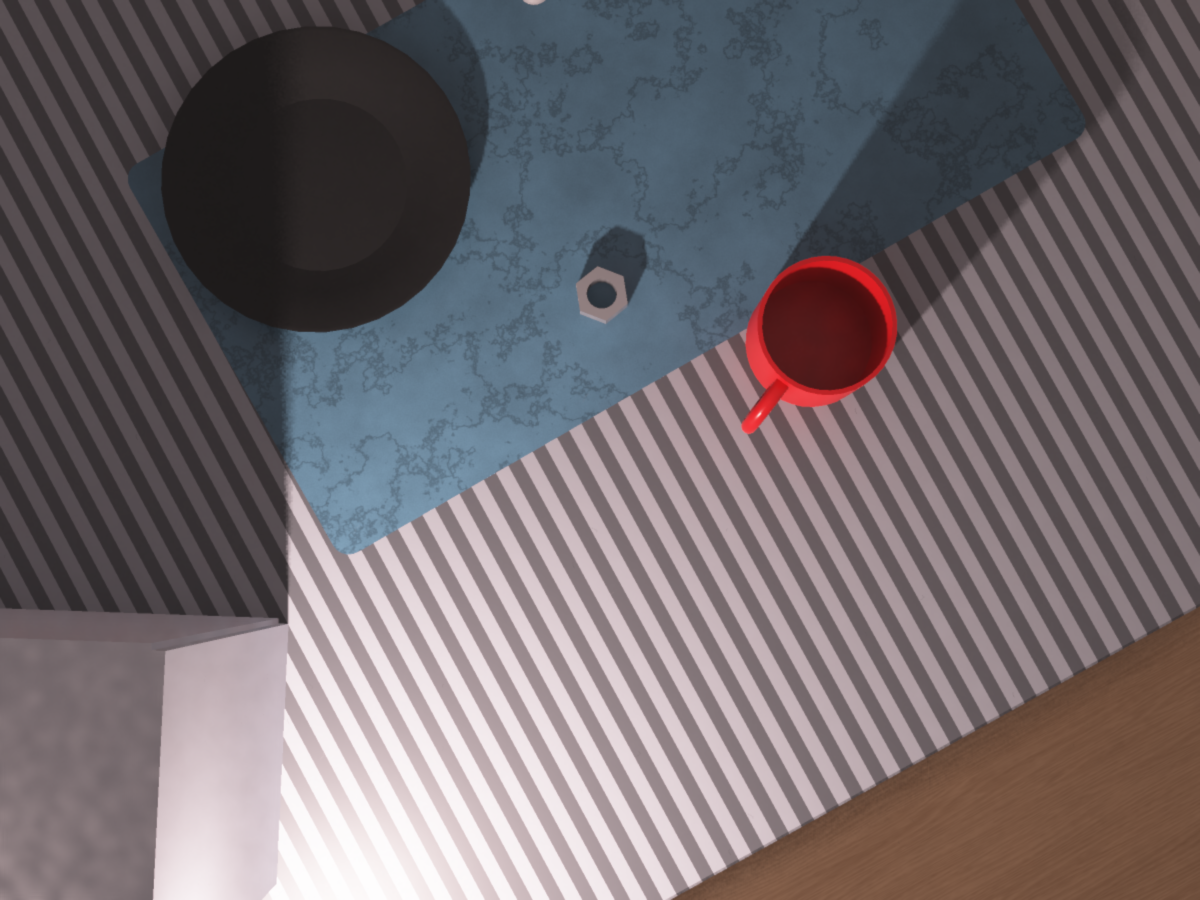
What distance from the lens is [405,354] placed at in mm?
1243

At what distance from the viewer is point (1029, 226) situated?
49.16 inches

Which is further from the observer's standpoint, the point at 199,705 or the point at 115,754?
the point at 199,705

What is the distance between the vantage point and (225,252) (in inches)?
48.59

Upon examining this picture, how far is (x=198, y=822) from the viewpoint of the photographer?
0.969 m

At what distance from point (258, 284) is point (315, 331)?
0.174ft

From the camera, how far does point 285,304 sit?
1228mm

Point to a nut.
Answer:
[605, 278]

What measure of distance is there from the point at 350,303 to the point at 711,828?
0.424 m

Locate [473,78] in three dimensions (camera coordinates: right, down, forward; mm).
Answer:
(-86, -253, 1254)

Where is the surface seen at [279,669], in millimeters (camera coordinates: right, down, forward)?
(-209, 143, 1203)

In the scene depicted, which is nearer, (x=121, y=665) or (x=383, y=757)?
(x=121, y=665)

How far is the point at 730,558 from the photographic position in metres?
1.235

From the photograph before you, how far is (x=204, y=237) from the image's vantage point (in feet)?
4.040

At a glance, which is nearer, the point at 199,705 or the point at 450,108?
the point at 199,705

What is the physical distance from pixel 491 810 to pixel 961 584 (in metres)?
0.349

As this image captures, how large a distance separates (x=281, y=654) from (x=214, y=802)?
208mm

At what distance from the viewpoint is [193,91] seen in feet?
4.031
